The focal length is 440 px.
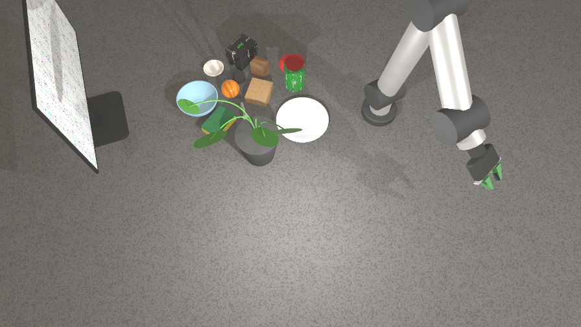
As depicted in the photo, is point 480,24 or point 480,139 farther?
point 480,24

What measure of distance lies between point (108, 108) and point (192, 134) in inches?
13.64

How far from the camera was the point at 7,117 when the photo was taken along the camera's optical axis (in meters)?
1.669

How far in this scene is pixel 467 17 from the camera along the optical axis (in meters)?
1.855

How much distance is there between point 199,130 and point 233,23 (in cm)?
52.6

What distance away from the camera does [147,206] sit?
59.33 inches

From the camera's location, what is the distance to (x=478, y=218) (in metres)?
1.474

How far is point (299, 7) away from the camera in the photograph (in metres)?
1.890

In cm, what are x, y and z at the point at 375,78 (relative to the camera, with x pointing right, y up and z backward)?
(33.1, 33.3, -172.6)

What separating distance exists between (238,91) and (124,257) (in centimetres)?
71.0

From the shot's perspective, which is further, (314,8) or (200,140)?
(314,8)

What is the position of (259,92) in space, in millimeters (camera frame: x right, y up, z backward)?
(-118, 266, -1657)

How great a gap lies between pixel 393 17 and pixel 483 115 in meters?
0.897

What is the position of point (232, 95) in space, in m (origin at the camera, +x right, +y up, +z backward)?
(-0.218, 0.257, -1.657)

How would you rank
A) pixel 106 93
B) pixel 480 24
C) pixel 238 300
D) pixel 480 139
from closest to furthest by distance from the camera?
pixel 480 139 < pixel 238 300 < pixel 106 93 < pixel 480 24

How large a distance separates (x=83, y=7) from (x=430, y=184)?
1.611m

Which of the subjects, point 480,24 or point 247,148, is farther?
point 480,24

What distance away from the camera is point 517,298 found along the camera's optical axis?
1.362 m

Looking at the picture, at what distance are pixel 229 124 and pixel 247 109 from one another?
0.323 feet

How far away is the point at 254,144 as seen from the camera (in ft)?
4.769

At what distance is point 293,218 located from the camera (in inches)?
58.33

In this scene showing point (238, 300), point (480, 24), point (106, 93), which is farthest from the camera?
point (480, 24)

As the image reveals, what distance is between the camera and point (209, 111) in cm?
161.1
